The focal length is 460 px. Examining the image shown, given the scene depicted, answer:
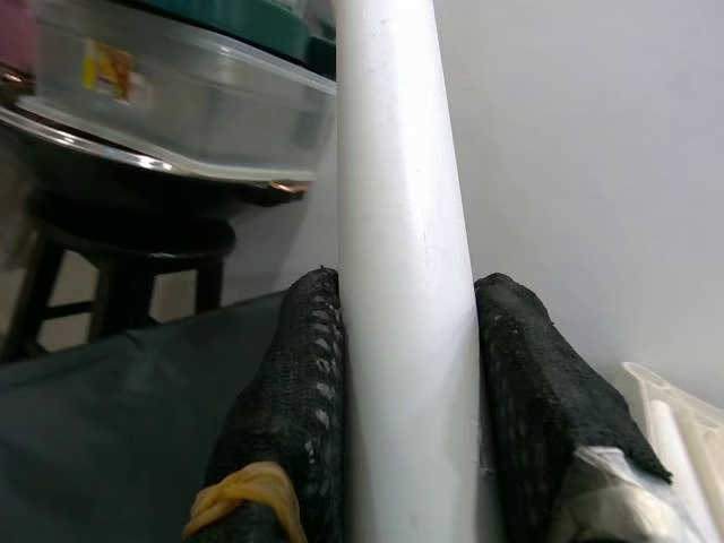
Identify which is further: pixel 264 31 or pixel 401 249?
pixel 264 31

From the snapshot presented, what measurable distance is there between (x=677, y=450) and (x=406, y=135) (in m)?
0.453

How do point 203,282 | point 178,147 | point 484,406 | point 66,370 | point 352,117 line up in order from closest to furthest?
point 484,406 < point 352,117 < point 66,370 < point 178,147 < point 203,282

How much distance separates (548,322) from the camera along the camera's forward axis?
7.2 centimetres

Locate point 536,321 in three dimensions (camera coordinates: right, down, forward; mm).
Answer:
(27, 9, 71)

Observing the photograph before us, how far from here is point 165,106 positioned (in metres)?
0.473

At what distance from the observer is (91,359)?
29.4 cm

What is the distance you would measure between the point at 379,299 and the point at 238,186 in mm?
493

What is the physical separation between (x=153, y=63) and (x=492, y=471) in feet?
1.680

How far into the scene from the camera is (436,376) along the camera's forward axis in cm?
7.3

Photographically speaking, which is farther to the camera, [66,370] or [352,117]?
[66,370]

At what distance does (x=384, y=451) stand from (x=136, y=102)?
51.6 cm

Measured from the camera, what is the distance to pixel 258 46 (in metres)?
0.511

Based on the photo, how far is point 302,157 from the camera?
0.661 meters

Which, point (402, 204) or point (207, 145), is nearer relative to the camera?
point (402, 204)

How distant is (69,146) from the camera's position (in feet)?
1.455

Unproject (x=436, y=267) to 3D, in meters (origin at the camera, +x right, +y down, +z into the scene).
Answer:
(0.013, 0.000, 0.082)

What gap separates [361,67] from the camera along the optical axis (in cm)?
10.0

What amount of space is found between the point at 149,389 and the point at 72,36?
40.9 centimetres

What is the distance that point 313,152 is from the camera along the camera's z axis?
26.87 inches

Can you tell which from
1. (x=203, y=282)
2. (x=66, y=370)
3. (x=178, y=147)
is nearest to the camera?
(x=66, y=370)

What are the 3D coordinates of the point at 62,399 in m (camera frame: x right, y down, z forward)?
(-0.167, 0.074, 0.255)

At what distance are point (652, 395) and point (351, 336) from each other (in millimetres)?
558
